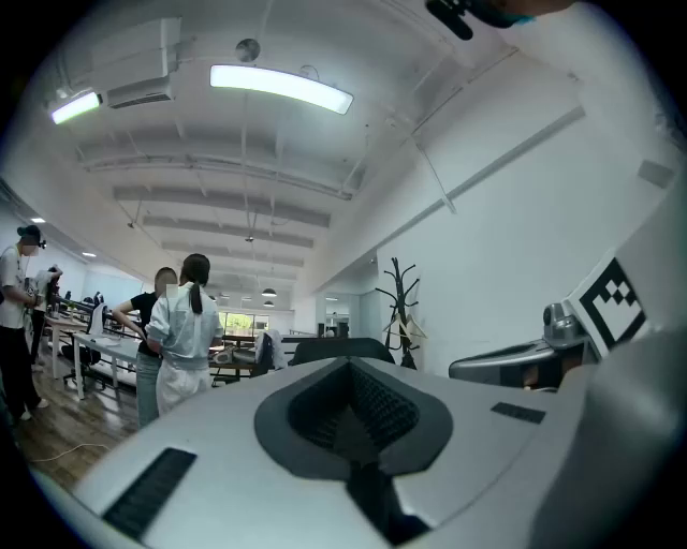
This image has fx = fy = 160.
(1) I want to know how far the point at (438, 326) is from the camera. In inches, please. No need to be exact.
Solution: Somewhere near 45 inches.
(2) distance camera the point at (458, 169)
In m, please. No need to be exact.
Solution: Depth: 1.00 meters.
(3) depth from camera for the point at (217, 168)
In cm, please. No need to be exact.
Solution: Maybe 175 centimeters.
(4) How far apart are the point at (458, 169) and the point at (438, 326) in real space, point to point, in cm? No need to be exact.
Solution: That's roughly 125 centimeters.
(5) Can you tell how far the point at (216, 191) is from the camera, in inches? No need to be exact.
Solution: Somewhere near 101 inches.
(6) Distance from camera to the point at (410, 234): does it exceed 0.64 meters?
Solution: yes
